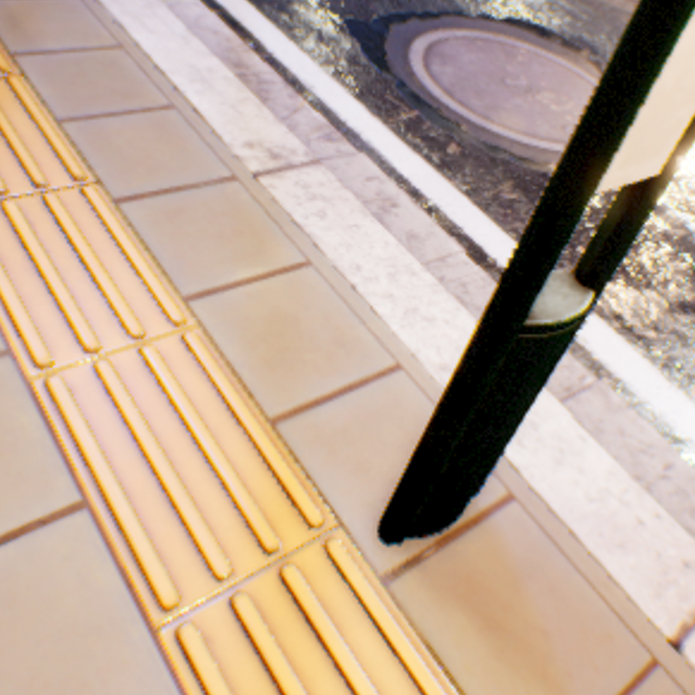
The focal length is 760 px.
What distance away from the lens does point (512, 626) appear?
1.31 metres

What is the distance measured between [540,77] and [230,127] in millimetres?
1912

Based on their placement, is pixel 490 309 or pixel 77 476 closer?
pixel 490 309

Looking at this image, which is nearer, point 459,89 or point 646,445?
point 646,445

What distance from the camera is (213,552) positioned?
1.25 metres

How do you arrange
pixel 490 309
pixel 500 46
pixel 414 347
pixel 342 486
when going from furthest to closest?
pixel 500 46
pixel 414 347
pixel 342 486
pixel 490 309

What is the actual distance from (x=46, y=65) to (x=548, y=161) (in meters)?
1.80

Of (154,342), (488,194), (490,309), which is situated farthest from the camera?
(488,194)

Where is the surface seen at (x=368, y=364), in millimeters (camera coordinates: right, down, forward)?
(47, 25, 1618)

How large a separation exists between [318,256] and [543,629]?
0.92 m

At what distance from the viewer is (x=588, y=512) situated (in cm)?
150

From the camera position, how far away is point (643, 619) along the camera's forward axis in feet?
4.52

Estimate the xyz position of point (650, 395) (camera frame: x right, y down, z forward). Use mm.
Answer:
(826, 118, 2092)

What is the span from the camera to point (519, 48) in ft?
11.7

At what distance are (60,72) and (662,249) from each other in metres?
2.03

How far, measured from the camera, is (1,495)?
49.0 inches

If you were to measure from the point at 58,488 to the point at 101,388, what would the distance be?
0.21 m

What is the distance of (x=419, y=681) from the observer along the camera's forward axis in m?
1.20

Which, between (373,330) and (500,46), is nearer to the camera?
(373,330)

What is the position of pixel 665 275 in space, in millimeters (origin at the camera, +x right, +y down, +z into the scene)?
(1063, -249, 2510)

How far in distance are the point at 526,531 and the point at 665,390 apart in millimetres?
901

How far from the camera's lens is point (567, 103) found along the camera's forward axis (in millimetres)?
3269

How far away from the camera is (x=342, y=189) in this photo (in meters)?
2.02
